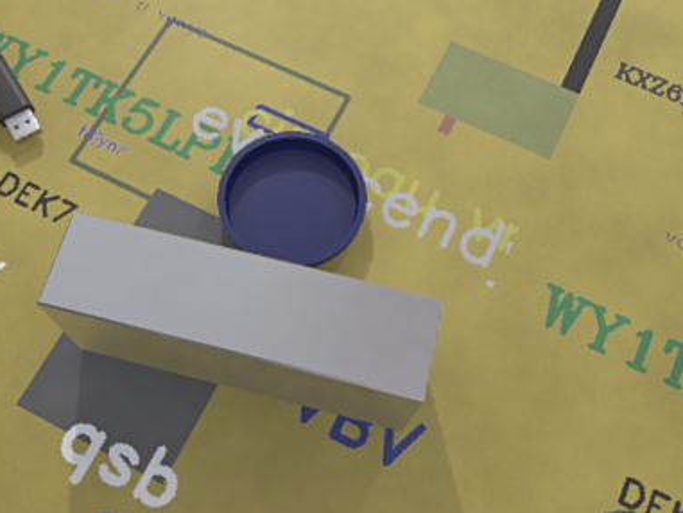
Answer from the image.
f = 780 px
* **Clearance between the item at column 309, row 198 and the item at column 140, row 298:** 15 millimetres
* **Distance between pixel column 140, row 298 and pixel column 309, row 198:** 102 millimetres
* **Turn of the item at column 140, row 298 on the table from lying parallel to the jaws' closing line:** 15 degrees
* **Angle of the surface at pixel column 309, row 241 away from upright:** 90 degrees
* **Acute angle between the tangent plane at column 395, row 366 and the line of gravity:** 90 degrees
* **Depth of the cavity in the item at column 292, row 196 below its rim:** 8 millimetres
